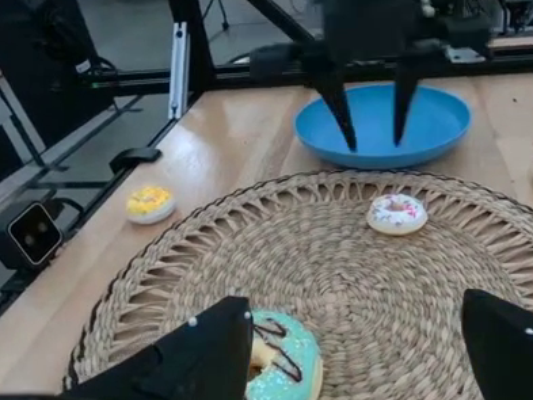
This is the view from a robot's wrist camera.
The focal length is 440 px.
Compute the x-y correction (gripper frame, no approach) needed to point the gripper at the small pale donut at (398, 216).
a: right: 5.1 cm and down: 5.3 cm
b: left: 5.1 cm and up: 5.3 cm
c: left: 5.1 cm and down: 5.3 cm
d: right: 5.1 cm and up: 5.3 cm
a
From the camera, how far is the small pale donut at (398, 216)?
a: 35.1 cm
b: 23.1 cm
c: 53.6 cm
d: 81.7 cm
a
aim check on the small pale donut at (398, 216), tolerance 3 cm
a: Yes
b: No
b
